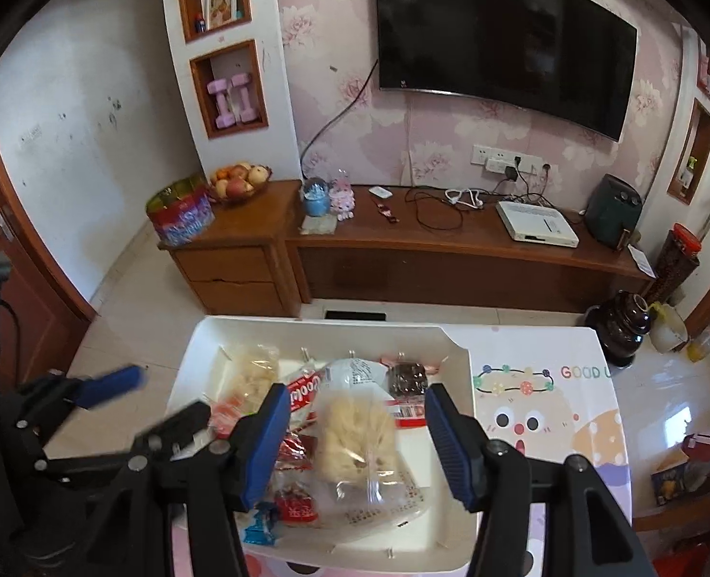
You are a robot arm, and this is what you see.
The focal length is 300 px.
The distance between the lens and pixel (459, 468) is 71 mm.
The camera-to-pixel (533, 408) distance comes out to 300 mm.
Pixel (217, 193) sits 970 mm from the camera.
